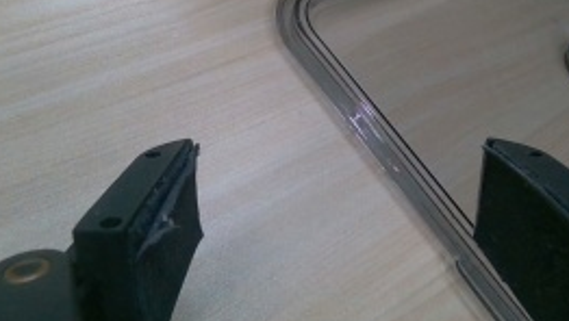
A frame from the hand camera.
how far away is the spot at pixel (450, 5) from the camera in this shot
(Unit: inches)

9.3 in

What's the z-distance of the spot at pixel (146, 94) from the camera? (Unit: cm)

16.3 cm

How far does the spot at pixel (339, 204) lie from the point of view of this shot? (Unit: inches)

6.4 in

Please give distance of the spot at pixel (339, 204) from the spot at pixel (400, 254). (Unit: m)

0.026 m

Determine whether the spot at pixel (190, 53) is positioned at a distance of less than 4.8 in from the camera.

No

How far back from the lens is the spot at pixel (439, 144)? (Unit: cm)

18.9 cm

